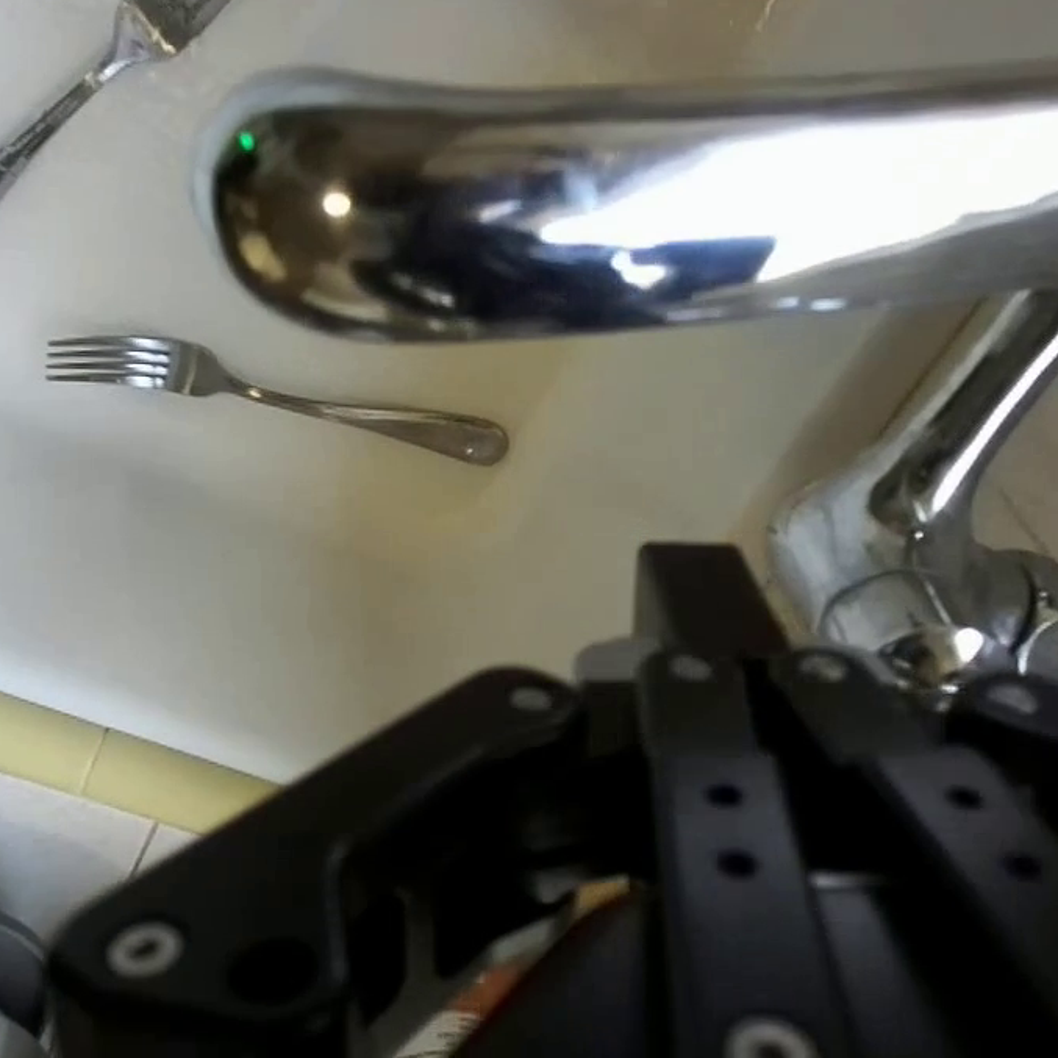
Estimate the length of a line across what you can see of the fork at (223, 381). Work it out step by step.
Physical size ≈ 21.5 cm
Edges: (48, 347), (507, 437)
Size in the image = √((507 - 48)² + (437 - 347)²) = 468 px
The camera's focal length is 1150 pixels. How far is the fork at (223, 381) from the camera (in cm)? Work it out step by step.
Distance = focal length × physical size / size in the image = 1150 × 21.5 / 468 = 52.8 cm
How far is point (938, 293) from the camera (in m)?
0.139
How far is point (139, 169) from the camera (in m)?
0.486
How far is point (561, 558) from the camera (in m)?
0.564
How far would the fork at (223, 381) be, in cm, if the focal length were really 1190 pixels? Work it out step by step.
Distance = focal length × physical size / size in the image = 1190 × 21.5 / 468 = 54.7 cm
